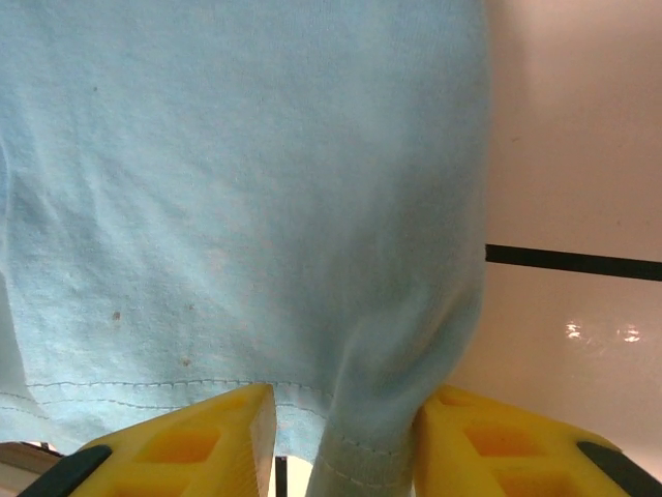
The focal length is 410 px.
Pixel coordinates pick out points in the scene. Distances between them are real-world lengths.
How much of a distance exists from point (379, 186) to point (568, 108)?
0.128ft

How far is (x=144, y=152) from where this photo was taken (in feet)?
0.340

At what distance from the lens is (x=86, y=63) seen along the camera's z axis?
10.1 cm

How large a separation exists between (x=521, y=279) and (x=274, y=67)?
0.234 feet

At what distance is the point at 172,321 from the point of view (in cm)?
11.1

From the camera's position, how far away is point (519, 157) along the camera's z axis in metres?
0.083

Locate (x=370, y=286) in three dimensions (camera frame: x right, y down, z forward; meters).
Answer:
(0.009, 0.008, 0.092)

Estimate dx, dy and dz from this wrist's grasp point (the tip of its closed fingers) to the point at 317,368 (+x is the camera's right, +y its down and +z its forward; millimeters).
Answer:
(-6, -5, 10)

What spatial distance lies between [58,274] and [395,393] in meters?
0.096

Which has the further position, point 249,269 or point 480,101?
point 249,269

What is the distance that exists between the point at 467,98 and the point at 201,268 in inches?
2.94

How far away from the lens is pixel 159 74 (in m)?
0.097

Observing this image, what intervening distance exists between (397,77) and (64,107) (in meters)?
0.086

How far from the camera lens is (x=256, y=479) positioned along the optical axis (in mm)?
75

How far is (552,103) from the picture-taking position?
0.257 ft

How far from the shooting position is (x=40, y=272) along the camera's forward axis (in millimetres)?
113

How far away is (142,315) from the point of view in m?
0.111

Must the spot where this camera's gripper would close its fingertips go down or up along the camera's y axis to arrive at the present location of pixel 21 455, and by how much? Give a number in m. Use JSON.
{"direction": "down", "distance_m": 0.045}

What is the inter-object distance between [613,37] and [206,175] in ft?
0.289

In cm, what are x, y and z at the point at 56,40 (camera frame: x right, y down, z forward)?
(-6.9, -5.3, 10.1)

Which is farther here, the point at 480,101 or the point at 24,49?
the point at 24,49

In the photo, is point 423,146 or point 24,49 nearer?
point 423,146

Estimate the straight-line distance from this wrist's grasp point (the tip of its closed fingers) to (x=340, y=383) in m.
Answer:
0.005

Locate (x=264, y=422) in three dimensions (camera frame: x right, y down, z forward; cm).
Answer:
(-1.3, 3.5, 8.3)

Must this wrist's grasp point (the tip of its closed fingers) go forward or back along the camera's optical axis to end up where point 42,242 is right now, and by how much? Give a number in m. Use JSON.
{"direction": "forward", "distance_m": 0.020}
